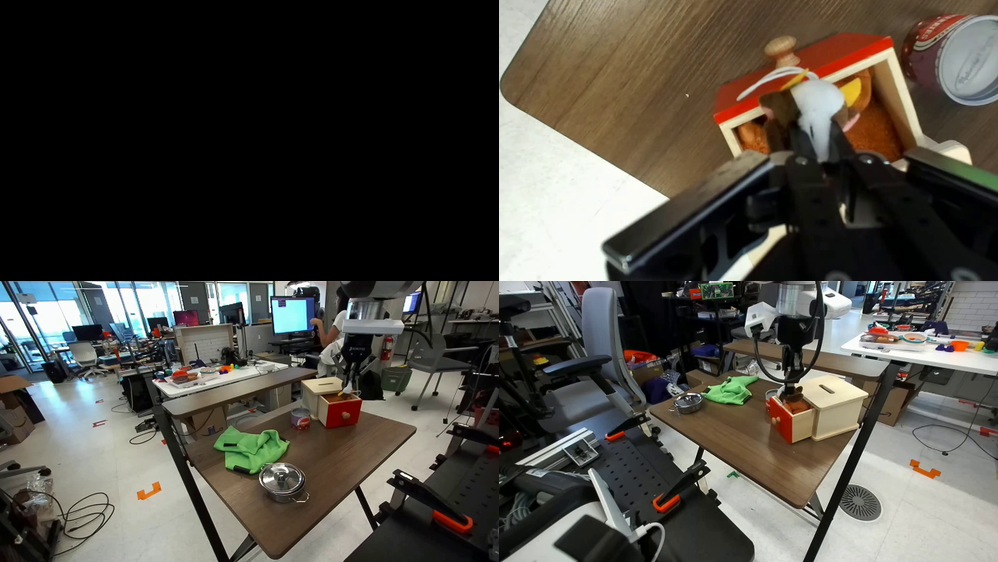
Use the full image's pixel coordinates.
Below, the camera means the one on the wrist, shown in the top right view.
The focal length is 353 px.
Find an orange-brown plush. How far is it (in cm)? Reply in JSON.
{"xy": [874, 135], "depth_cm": 24.3}
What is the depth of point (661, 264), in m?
0.09
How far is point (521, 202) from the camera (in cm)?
107.1
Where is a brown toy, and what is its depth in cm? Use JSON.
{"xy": [782, 110], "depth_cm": 17.2}
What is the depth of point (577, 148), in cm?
102.9
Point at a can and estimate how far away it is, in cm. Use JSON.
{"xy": [984, 61], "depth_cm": 26.2}
